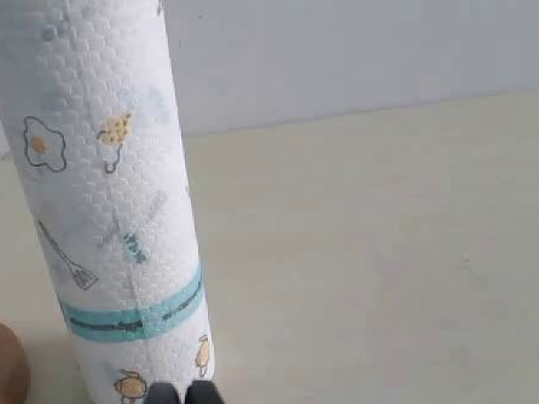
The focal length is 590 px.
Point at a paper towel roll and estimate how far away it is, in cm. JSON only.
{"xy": [80, 73], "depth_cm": 23.6}
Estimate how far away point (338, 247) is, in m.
0.464
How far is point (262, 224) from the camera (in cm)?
50.9
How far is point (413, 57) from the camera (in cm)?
63.6
